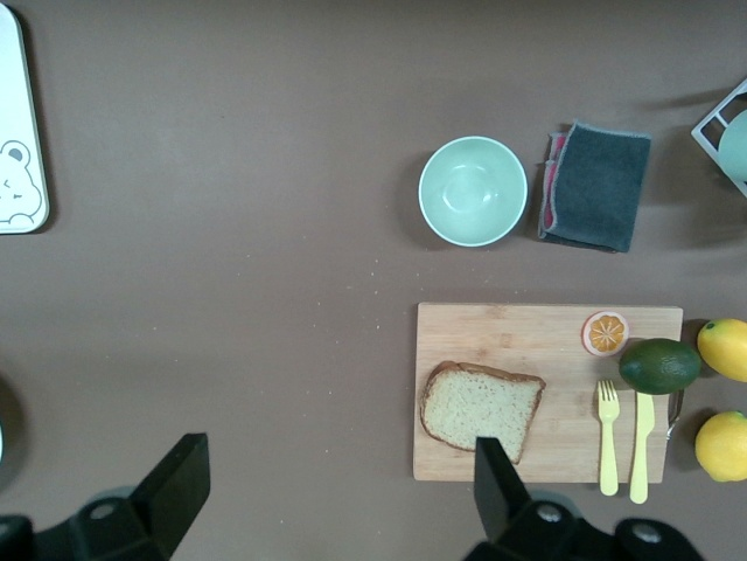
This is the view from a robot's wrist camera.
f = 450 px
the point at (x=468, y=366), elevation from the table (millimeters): 25
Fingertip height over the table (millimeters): 410
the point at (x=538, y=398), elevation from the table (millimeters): 33
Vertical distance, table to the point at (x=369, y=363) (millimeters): 0
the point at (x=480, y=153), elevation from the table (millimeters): 37
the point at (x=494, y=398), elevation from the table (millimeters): 33
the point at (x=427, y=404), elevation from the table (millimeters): 34
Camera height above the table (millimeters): 562
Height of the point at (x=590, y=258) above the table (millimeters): 0
